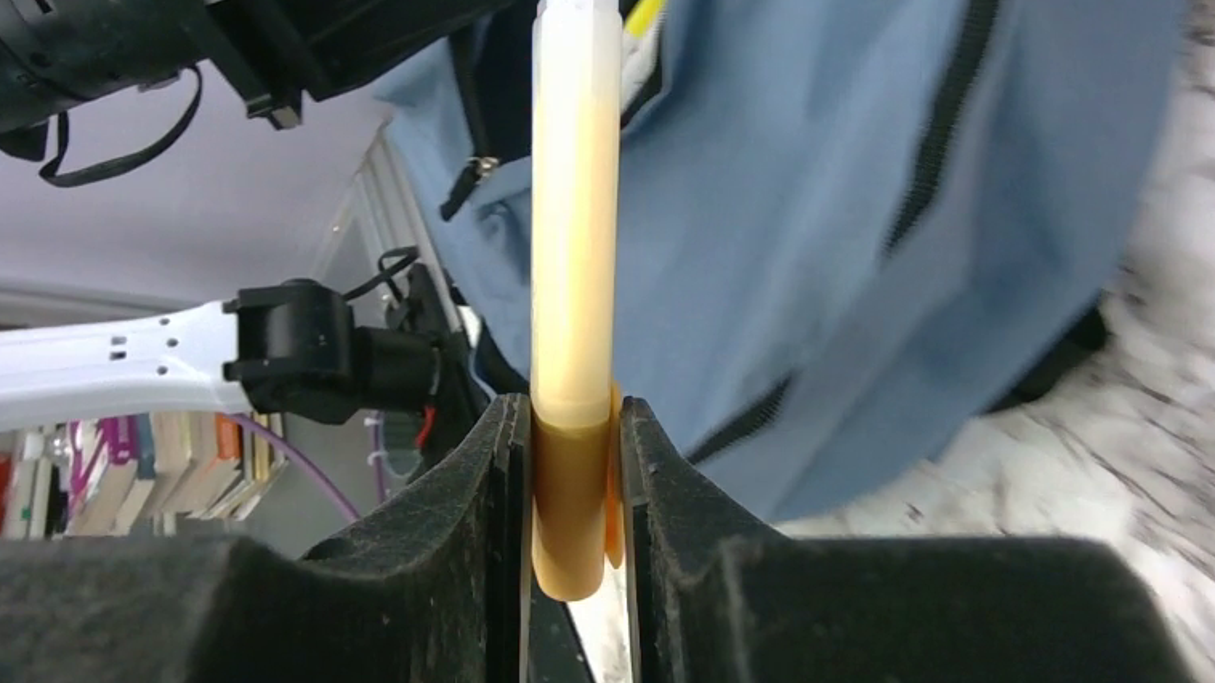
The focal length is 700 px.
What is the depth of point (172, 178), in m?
0.64
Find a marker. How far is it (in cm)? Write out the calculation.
Location: (576, 220)
Edge pixels: (532, 292), (613, 292)
Size in the image = 613 − 532 = 81 px
Real size ≈ 1.4 cm
Distance = focal length × real size / size in the image = 700 × 1.4 / 81 = 12.1 cm
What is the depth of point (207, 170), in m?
0.65
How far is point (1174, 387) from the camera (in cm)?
21.6
